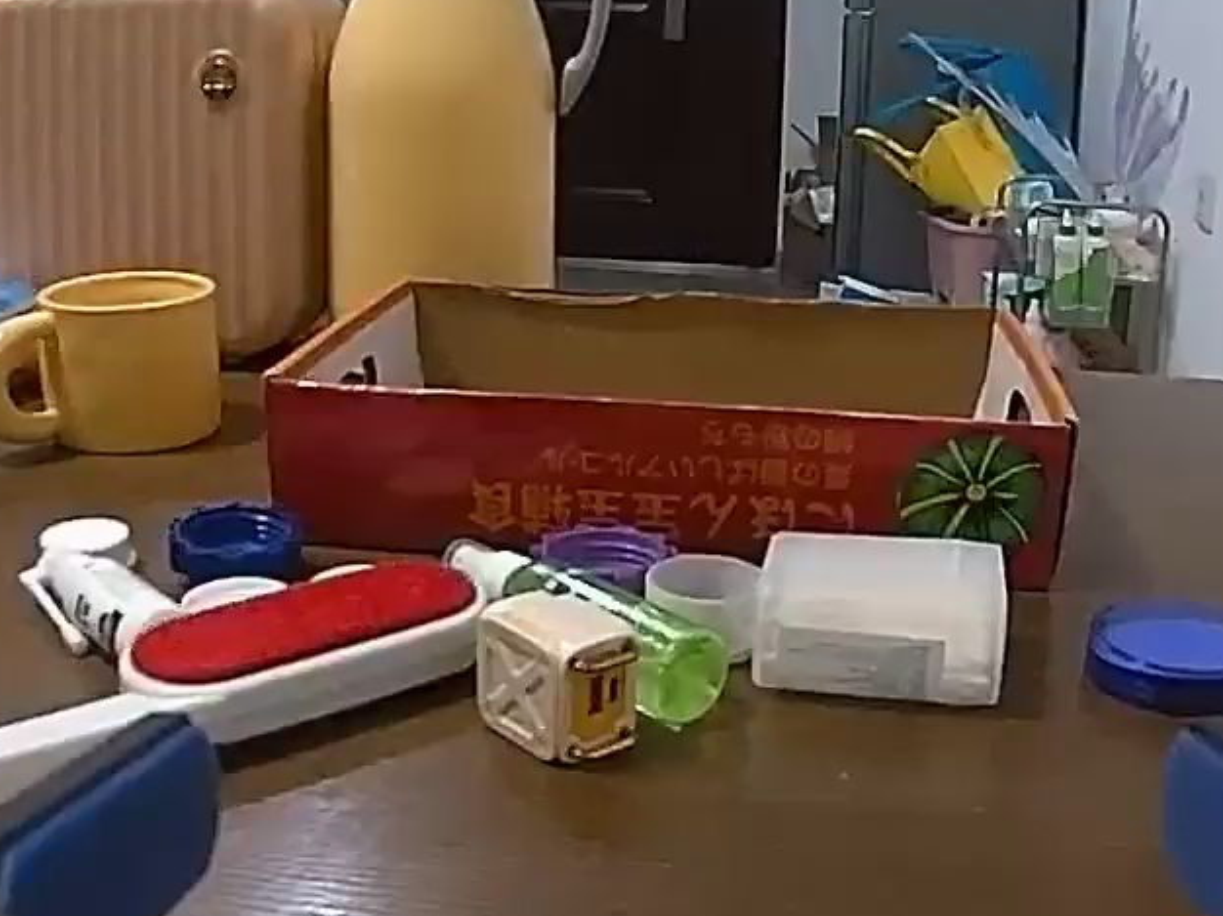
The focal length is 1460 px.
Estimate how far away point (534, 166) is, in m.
0.868
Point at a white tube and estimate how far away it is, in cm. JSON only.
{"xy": [100, 600], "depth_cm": 47.4}
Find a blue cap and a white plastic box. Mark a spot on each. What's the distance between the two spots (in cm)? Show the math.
Blue cap: at (237, 541), depth ≈ 56.8 cm
White plastic box: at (882, 620), depth ≈ 47.6 cm
Difference in the image plane ≈ 24.8 cm
Depth difference = 56.8 − 47.6 = 9.2 cm
Total distance = √(difference in the image plane² + depth difference²) = √(24.8² + 9.2²) = 26.5 cm
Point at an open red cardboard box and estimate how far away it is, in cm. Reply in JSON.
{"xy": [673, 473], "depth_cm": 57.4}
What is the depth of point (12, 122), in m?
0.831
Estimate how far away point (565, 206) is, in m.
5.215
